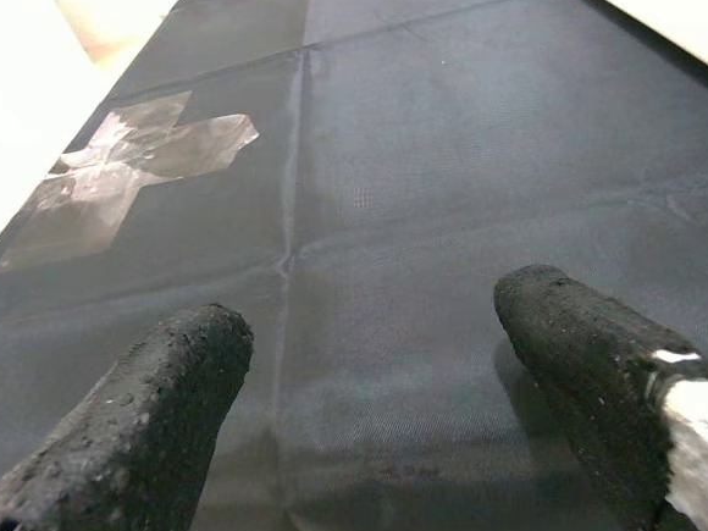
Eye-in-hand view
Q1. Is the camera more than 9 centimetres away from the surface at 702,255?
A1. Yes

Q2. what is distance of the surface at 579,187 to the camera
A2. 16.9 centimetres

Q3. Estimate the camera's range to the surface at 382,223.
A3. 18.1 centimetres

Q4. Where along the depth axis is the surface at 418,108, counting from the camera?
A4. 23.3 centimetres

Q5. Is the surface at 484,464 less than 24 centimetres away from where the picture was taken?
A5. Yes

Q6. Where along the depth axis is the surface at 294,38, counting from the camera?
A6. 34.4 centimetres

